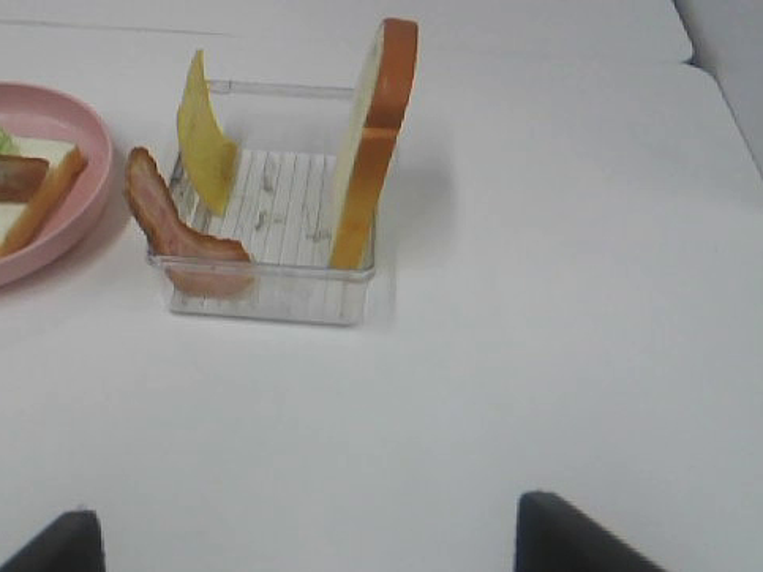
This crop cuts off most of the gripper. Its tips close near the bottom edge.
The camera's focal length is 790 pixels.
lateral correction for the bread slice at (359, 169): Right.
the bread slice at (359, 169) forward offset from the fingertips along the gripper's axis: 14 in.
